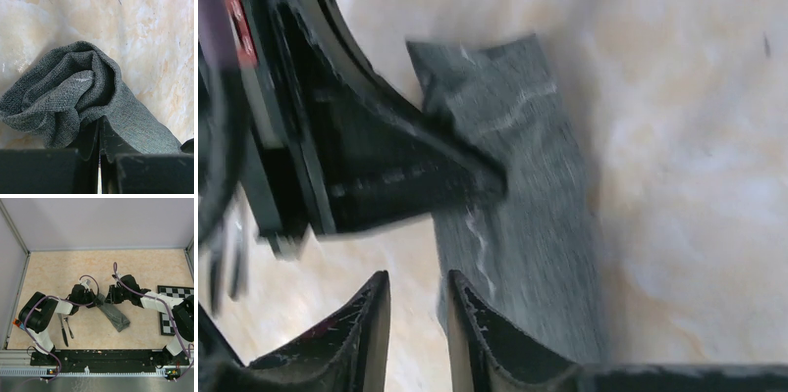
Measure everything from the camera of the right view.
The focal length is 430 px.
Is the gripper's aim off the napkin near (523, 227) by no more than 0.028 m? Return a boolean.
=> false
Find the distance between the napkin near (523, 227) and the camera. In metres, please.
=> 0.191
